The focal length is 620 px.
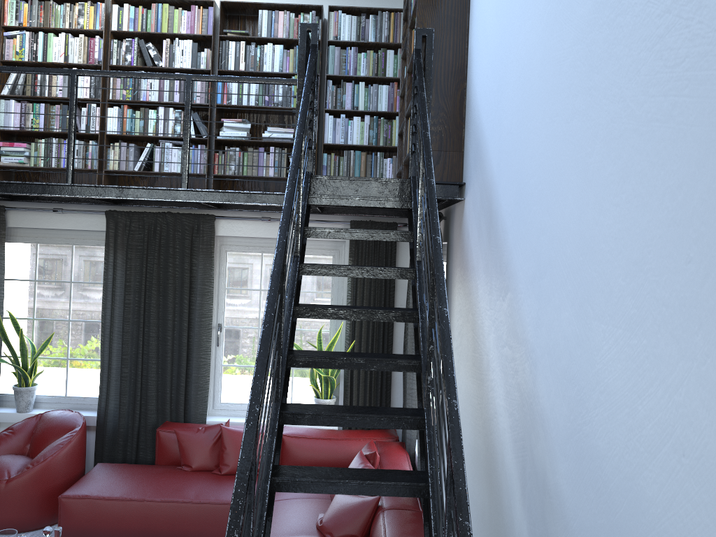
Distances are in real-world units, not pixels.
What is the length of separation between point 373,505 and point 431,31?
278 centimetres

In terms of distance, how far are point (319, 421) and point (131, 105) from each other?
3933 millimetres

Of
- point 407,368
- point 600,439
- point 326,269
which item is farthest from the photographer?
point 326,269

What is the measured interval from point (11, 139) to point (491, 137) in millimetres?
4447

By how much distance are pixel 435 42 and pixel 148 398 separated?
3.75 meters

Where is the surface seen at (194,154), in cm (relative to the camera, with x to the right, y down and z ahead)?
(-135, -74, 514)

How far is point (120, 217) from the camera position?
5300mm

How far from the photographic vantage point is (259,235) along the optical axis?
17.7ft

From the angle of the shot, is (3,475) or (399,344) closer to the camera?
(3,475)

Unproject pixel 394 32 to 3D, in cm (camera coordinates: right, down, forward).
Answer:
(31, -176, 516)

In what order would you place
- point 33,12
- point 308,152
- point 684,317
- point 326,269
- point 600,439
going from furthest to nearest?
1. point 33,12
2. point 308,152
3. point 326,269
4. point 600,439
5. point 684,317

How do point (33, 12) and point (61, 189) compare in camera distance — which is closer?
point (61, 189)

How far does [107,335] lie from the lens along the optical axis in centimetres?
530

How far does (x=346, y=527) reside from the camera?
147 inches

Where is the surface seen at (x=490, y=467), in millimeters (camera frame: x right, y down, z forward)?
(531, 897, 2483)

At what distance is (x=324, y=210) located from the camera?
5356 mm

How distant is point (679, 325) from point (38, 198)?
5.42 metres

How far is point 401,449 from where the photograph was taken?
15.8ft

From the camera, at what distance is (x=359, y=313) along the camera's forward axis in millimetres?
2645

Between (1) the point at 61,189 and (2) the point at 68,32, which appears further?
(2) the point at 68,32

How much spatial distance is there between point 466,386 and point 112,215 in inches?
141

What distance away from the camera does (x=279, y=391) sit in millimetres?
2247

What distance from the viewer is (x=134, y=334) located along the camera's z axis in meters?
5.31
